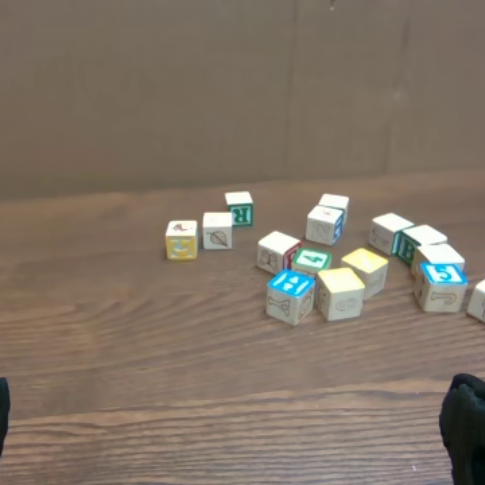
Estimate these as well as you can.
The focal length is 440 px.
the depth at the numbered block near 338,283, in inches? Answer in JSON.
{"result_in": 14}
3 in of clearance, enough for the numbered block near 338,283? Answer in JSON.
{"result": true}
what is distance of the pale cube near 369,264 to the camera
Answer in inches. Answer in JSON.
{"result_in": 15}
